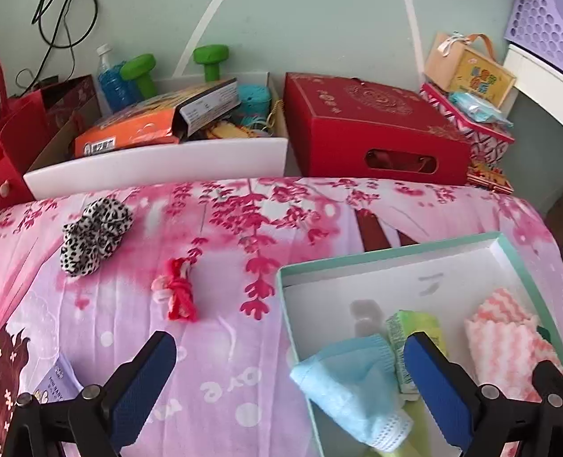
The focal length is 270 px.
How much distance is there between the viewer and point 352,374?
0.468ft

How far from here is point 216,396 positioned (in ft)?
0.56

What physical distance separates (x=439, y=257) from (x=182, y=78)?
0.59 meters

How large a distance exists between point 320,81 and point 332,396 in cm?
55.2

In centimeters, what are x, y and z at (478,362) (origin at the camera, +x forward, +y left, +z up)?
(16.0, -16.2, -10.6)

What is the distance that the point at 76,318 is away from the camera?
19.3 cm

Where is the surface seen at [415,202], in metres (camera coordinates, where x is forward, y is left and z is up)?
(0.332, -0.177, 0.038)

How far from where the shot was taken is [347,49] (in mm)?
514

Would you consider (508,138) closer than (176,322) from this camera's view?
No

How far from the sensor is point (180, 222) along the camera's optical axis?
11.00 inches

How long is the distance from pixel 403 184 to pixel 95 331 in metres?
0.41

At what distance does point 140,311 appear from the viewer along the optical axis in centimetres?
21.0

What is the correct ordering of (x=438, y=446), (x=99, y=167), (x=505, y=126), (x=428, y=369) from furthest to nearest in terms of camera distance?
1. (x=505, y=126)
2. (x=99, y=167)
3. (x=438, y=446)
4. (x=428, y=369)

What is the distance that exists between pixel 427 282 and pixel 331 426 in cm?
17.2

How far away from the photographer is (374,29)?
0.47 m

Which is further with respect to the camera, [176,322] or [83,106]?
[83,106]

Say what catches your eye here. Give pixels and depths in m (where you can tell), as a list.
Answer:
- pink cartoon sheet [218, 351]: 0.196 m
- red box [374, 124]: 0.392 m
- leopard scrunchie [96, 229]: 0.226 m
- red tie [178, 291]
- blue cloth [347, 395]: 0.128 m
- white bin [156, 164]: 0.321 m

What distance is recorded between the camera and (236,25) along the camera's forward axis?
1.478 feet
